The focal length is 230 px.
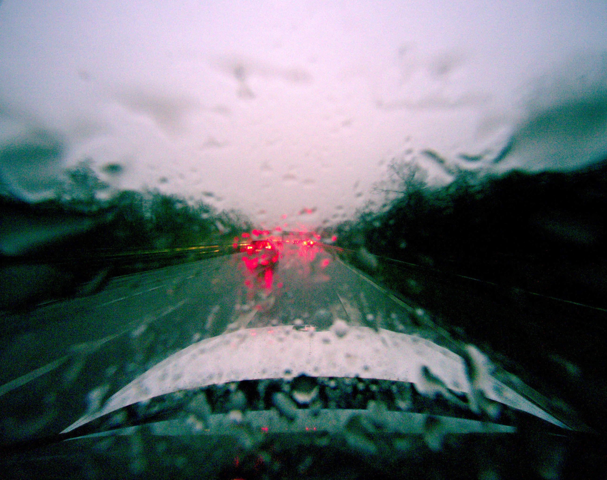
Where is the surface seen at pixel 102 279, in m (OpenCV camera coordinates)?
(-8.44, 1.66, 9.34)

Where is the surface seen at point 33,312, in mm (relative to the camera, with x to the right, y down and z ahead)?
(-6118, 1619, 5074)

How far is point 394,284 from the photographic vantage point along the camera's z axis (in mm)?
7540

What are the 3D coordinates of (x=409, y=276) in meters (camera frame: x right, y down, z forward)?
(3.71, 1.37, 8.25)

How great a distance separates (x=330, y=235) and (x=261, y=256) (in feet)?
164

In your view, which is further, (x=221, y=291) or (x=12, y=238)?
(x=12, y=238)

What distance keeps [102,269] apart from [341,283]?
11.0m

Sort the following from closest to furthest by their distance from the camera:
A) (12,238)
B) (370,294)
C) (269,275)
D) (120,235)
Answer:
(370,294)
(269,275)
(12,238)
(120,235)

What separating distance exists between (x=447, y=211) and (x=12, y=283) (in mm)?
21955

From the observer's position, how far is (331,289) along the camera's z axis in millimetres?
6923

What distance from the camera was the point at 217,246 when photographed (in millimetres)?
44259

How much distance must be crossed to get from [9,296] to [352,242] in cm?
4769

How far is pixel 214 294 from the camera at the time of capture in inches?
257

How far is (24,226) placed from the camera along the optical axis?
25.5 metres

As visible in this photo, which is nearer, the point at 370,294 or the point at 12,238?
the point at 370,294

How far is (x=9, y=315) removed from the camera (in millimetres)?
4912

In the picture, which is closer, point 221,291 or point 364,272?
point 221,291

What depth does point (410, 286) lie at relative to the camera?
21.9 feet

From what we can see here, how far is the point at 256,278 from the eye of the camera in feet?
48.0

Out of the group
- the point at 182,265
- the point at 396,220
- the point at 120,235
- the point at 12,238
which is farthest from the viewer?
the point at 120,235

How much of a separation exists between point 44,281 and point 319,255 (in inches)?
2251

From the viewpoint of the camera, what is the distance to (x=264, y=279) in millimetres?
14576

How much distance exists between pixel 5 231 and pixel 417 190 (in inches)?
1634
